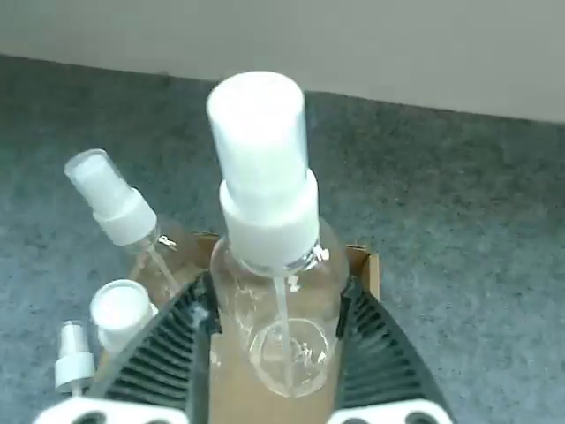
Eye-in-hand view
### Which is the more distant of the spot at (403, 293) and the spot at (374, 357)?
My answer is the spot at (403, 293).

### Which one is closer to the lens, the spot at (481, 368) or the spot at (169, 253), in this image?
The spot at (169, 253).

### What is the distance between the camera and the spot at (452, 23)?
0.287 metres.

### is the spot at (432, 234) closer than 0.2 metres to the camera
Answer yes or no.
no

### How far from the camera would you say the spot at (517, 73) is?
It's 0.309 metres away.

